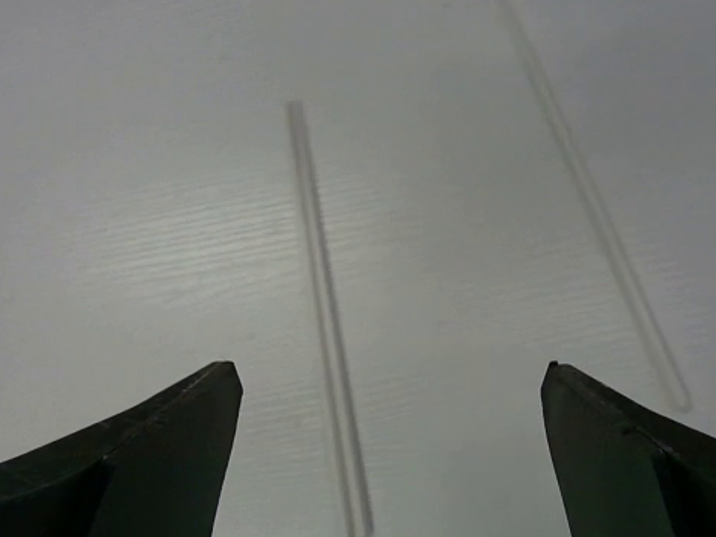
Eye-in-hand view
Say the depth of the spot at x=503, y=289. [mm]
~298 millimetres
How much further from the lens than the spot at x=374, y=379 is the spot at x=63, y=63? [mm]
~64 millimetres
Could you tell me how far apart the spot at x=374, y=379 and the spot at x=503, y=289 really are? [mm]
~80 millimetres
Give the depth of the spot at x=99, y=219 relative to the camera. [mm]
~350 millimetres
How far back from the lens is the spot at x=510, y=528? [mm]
~282 millimetres
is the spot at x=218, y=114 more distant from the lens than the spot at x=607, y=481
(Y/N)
Y
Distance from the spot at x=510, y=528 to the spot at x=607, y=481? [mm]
~205 millimetres
